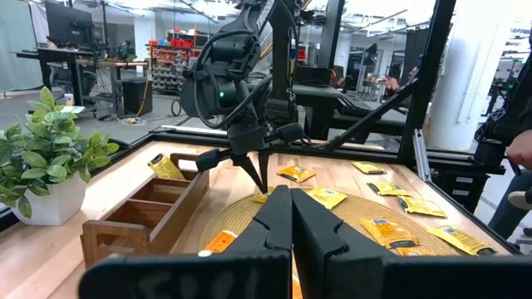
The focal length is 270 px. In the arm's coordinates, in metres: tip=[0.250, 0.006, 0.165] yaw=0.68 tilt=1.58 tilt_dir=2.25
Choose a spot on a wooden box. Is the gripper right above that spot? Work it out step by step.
Wooden box: pixel (139, 228)
Spot straight below the gripper: below the image
Gap right in the image ~ -0.143 m
Gap up in the image ~ 0.156 m
Image right, in the arm's axes = (cos(yaw), sin(yaw)) = (cos(0.68), sin(0.68)) = (0.778, 0.629)
Image up, in the arm's axes = (-sin(yaw), cos(yaw)) = (-0.629, 0.778)
Move = gap right * image right + gap up * image up = -0.143 * (0.778, 0.629) + 0.156 * (-0.629, 0.778) = (-0.209, 0.031) m
Target = tip + move = (0.250, 0.006) + (-0.209, 0.031) = (0.041, 0.037) m
Distance to move = sqrt((-0.209)**2 + 0.031**2) = 0.211 m
Lined up (within 0.02 m)? 0.211 >= 0.02, so no
